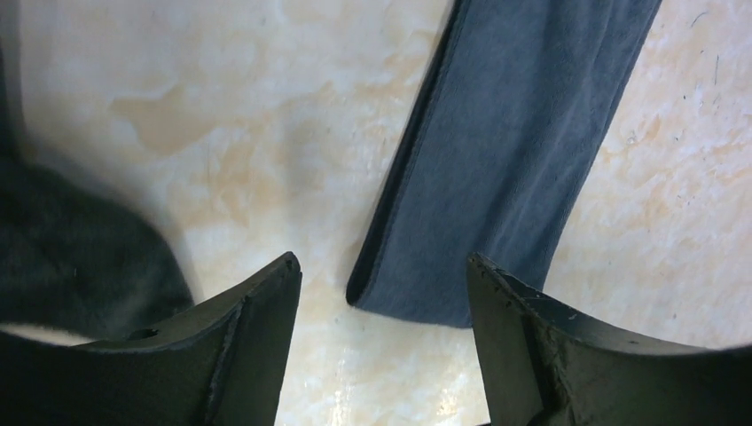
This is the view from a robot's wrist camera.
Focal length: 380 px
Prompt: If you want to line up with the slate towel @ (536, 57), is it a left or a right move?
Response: Right!

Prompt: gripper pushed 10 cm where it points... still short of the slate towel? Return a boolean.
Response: true

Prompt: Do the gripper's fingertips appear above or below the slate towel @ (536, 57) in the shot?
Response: Below

